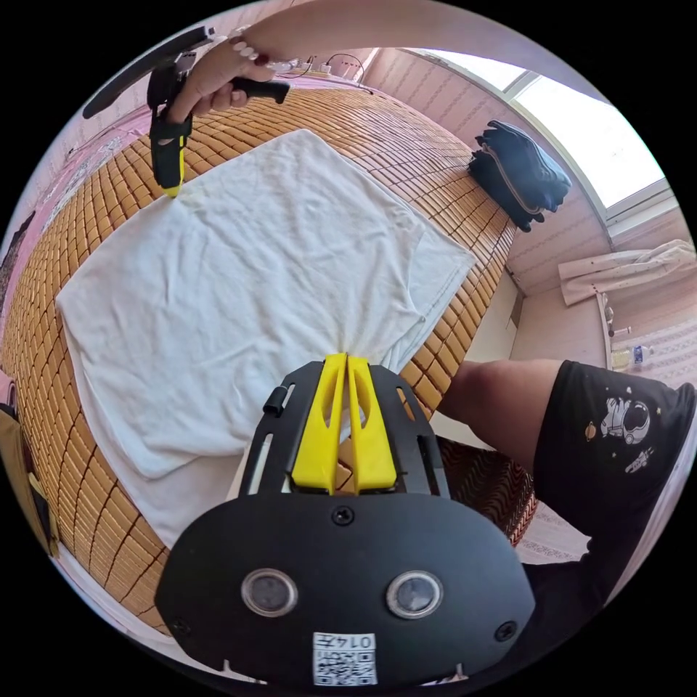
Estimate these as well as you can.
A straight line from pixel (x=283, y=337) to the shirt at pixel (x=239, y=283) would be 6.1 centimeters long.
For pixel (x=193, y=207) versus pixel (x=189, y=441), closer to the camera is pixel (x=189, y=441).
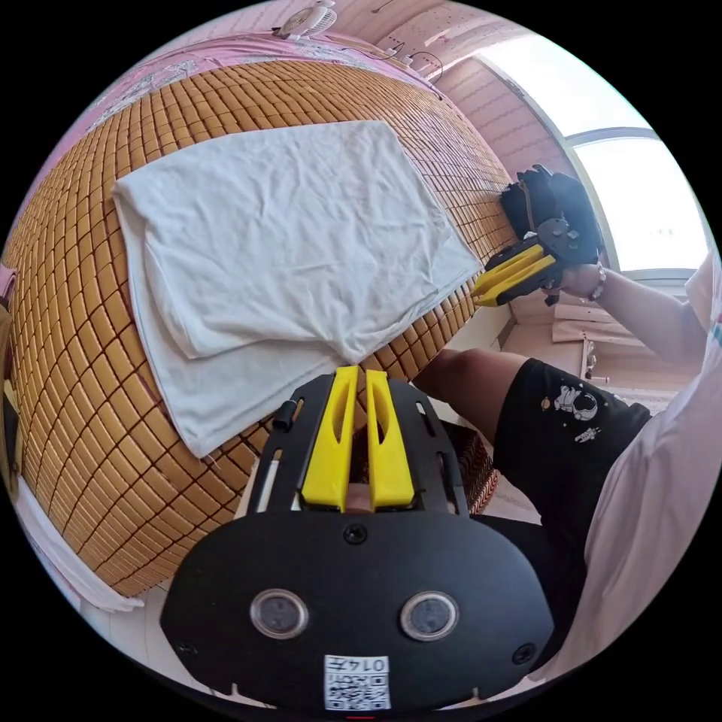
A straight line from pixel (x=317, y=282) to the white short sleeve shirt at pixel (x=286, y=226) would be 6.9 centimeters long.
For pixel (x=414, y=284) versus the white short sleeve shirt at pixel (x=286, y=226), closer to the camera is the white short sleeve shirt at pixel (x=286, y=226).
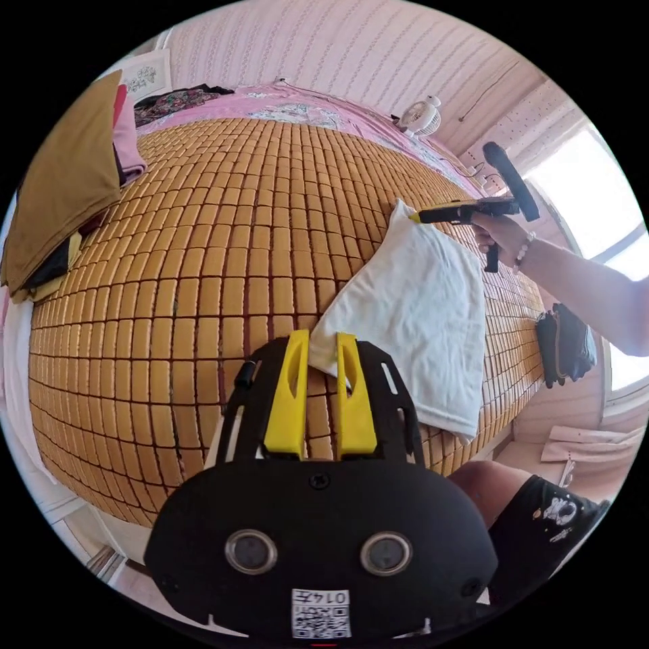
A straight line from pixel (x=375, y=388) to the white short-sleeve garment at pixel (x=420, y=318) would be 18.8 centimeters long.
For the white short-sleeve garment at pixel (x=420, y=318) versus pixel (x=409, y=217), closer to the camera is the white short-sleeve garment at pixel (x=420, y=318).
